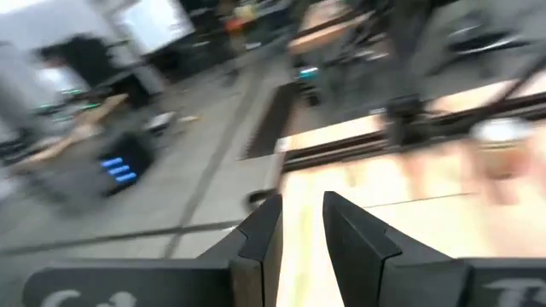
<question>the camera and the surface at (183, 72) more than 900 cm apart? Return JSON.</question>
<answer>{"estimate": false}</answer>
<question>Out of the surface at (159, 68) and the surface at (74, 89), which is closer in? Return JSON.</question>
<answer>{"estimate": "surface at (74, 89)"}</answer>
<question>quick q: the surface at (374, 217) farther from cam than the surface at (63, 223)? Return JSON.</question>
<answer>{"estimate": false}</answer>
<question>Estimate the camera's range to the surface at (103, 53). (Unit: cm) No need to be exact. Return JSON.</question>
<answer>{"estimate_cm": 405}</answer>
